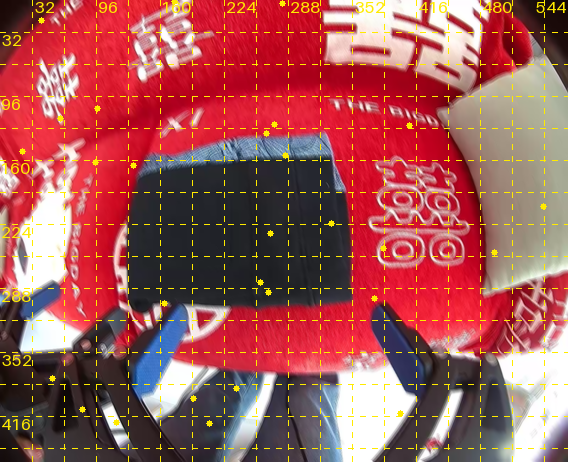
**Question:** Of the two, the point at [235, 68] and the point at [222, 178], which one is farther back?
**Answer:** point at [235, 68]

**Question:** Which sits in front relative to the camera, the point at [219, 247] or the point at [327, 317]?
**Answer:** point at [219, 247]

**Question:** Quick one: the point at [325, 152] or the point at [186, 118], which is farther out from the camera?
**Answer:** point at [186, 118]

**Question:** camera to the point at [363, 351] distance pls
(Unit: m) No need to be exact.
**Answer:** 0.26

